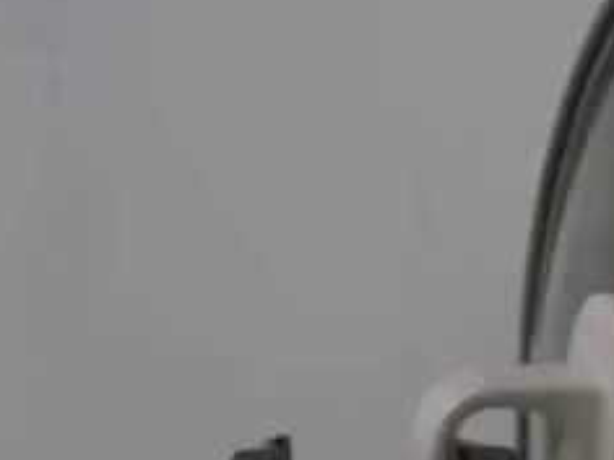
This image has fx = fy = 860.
camera to point x=126, y=409 distance pls
A rough figure will do. Write numbers in words.
Answer: Five hundred ten millimetres.
Looking at this photo, what's the depth of point x=258, y=110? A rough figure will do. Write numbers in words.
Answer: Five hundred twelve millimetres.
What is the depth value of point x=287, y=271? A rough figure will do. Write numbers in words.
Answer: Five hundred thirteen millimetres.
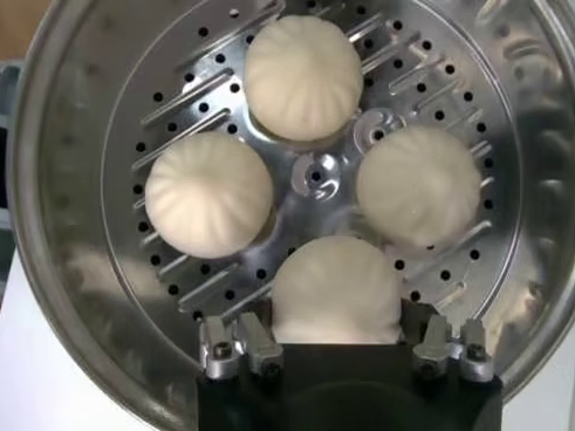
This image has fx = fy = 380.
camera to the perforated tray at x=151, y=107 distance pls
A rough figure will do. Write numbers in words.
Answer: Two hundred sixty-nine millimetres.
Looking at this photo, what's the depth of point x=437, y=262? A rough figure will do. Write numbers in words.
Answer: Two hundred fifty millimetres.
What is the depth value of point x=239, y=268? A rough figure will do. Write numbers in words.
Answer: Two hundred sixty-one millimetres.
